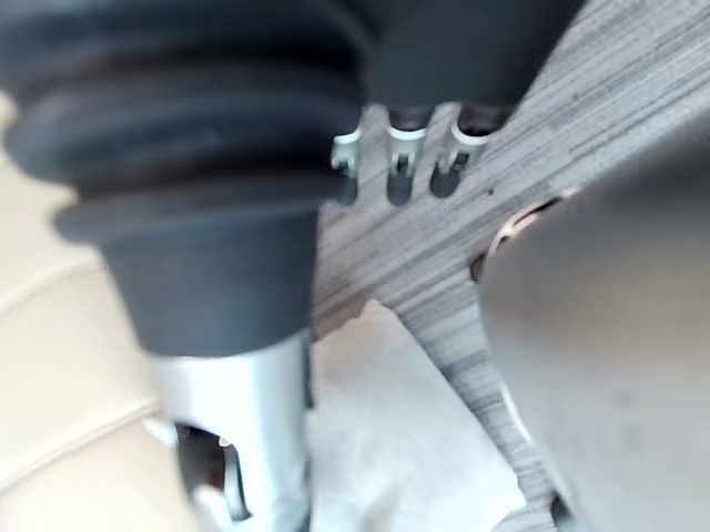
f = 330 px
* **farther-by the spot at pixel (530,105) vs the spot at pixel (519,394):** 15.5 inches
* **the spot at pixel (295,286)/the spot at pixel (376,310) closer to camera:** the spot at pixel (295,286)
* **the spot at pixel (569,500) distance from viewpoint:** 4.7 inches
